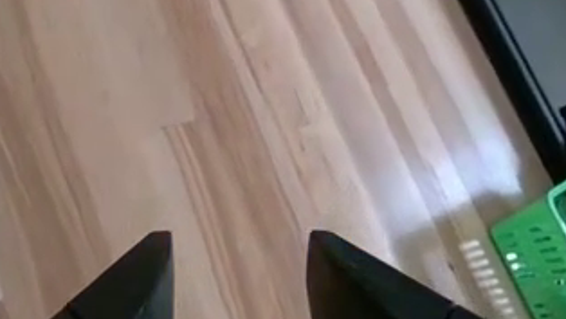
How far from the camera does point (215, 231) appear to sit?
12.06 inches

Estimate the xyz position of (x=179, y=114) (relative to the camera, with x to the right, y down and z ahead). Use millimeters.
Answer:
(-57, -25, 318)

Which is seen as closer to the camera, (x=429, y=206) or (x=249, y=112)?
(x=249, y=112)

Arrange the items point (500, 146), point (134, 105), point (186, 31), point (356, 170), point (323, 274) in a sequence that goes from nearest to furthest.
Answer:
point (323, 274) < point (134, 105) < point (186, 31) < point (356, 170) < point (500, 146)

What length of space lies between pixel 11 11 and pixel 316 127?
0.190 metres

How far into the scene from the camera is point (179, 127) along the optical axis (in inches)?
12.41

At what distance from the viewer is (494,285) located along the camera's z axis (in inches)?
16.12

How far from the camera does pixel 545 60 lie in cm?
222.1

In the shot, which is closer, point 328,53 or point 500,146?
point 328,53

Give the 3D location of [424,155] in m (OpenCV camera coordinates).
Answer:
(0.094, -0.003, 0.416)

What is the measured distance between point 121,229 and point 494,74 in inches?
13.55

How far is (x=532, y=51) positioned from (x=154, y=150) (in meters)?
2.145

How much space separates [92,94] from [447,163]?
0.827 feet

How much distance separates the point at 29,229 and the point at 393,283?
0.694 feet

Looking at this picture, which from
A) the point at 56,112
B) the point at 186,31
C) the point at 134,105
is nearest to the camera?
the point at 56,112

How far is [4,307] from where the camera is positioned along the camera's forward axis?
9.27 inches

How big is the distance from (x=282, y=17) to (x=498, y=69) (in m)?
0.203

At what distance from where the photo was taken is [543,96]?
492 mm

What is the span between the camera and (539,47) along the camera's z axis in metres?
2.229

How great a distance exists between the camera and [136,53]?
316mm

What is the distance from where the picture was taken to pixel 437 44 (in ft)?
1.541

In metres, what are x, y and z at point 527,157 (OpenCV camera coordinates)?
(0.184, -0.001, 0.481)

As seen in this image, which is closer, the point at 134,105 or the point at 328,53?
the point at 134,105
